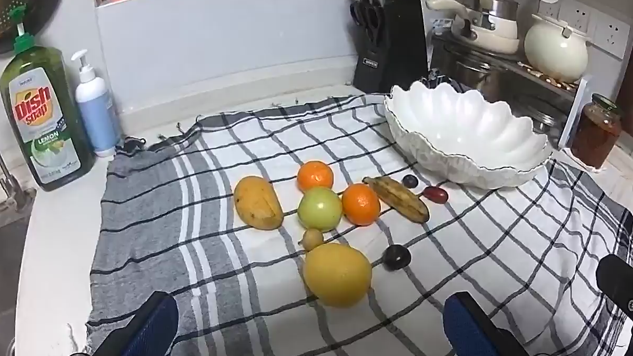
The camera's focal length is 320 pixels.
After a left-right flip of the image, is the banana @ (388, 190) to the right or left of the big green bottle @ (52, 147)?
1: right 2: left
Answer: 2
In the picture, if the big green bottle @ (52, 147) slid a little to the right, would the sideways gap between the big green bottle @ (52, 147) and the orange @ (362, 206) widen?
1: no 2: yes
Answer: 1
